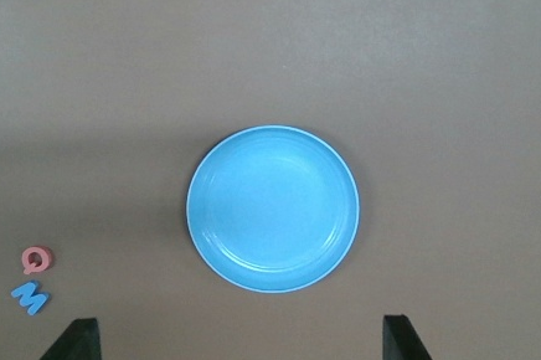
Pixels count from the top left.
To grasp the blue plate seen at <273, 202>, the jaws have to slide right.
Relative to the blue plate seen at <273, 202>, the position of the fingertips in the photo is lower.
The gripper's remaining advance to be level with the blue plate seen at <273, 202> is 40.2 centimetres.
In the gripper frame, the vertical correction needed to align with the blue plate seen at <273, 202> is 5.2 centimetres down.
